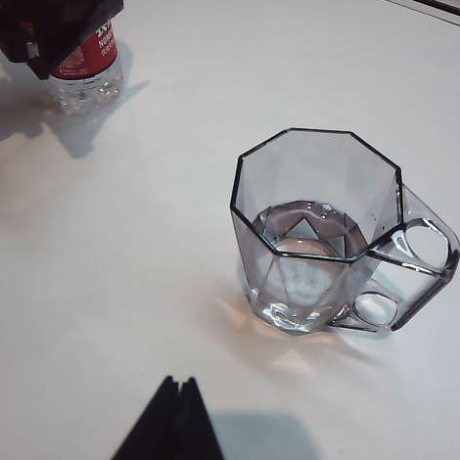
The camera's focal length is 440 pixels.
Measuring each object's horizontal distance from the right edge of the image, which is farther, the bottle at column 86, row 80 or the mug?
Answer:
the bottle
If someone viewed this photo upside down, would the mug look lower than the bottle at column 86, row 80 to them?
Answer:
no
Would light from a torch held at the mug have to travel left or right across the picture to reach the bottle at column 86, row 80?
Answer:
left
